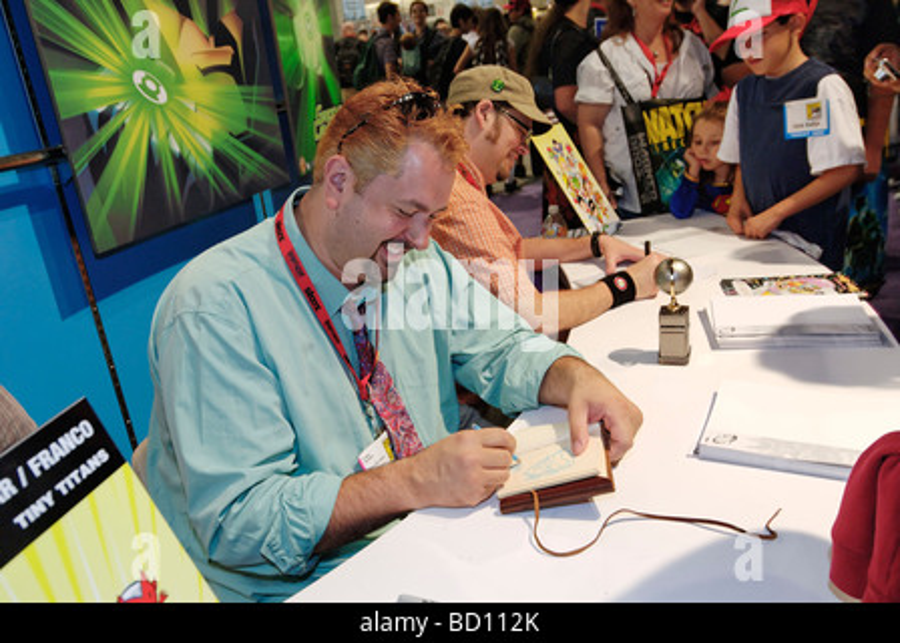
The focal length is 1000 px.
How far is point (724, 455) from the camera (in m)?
1.45
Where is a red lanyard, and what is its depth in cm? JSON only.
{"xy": [316, 300], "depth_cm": 150.3}
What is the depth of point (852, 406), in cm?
152.8
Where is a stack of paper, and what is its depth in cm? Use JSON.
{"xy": [792, 322], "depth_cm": 182.2}
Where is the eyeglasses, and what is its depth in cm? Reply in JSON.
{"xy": [406, 109], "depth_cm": 151.9}
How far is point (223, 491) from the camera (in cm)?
134.2
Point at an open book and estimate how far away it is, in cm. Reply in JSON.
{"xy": [555, 469], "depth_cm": 139.7}
